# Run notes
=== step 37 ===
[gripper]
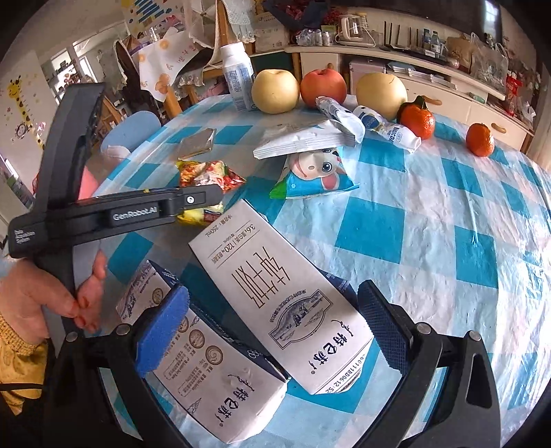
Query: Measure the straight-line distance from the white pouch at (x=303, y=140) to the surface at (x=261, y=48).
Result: 152.4 cm.
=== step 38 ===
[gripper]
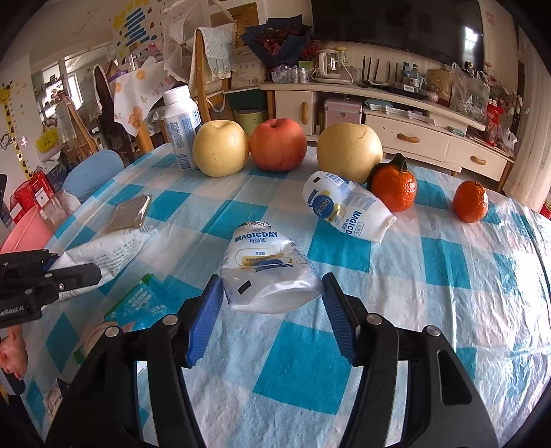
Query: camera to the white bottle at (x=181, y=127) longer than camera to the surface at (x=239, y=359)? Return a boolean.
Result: True
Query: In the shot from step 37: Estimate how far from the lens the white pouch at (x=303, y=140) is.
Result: 17.3 cm.
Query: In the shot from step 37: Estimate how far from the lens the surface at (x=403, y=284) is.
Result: 13.0 cm.
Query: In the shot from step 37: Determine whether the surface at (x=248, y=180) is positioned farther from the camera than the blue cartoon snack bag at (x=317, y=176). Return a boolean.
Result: True
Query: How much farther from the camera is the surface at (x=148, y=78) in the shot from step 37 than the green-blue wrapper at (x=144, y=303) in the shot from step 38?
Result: 78.3 cm.
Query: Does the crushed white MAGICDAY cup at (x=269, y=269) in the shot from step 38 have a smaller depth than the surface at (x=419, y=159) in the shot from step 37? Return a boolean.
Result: True
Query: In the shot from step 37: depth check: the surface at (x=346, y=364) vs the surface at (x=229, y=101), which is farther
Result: The surface at (x=229, y=101).
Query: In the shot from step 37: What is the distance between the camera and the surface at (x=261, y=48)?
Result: 112.0 cm.
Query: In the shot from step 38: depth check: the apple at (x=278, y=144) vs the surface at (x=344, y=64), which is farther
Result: The surface at (x=344, y=64).
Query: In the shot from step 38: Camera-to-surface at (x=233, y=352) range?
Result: 12.3 cm.
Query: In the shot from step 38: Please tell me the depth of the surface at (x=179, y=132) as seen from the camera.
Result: 26.6 cm.
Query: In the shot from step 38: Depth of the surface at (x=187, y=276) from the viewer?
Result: 17.1 cm.
